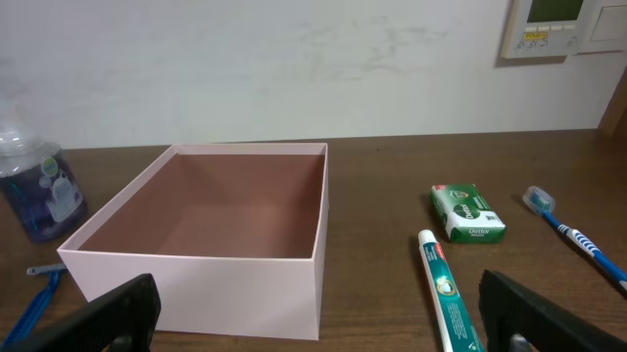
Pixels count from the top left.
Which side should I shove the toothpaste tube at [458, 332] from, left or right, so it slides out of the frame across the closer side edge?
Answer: left
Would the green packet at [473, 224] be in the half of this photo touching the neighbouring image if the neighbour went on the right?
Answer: yes
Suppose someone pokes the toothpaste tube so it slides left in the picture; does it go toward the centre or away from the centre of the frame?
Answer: toward the centre
